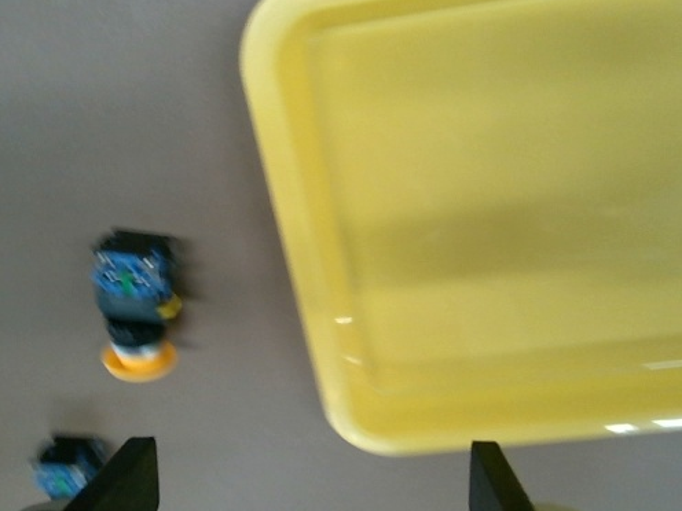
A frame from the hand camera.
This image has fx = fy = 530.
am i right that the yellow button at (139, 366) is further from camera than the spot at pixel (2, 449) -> no
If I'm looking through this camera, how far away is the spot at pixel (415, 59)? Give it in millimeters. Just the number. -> 244
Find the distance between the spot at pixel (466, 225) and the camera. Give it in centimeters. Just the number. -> 28.2
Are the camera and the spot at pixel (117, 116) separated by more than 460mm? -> no
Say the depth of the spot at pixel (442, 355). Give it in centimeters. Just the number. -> 32.2
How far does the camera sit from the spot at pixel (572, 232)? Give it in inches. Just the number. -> 11.0
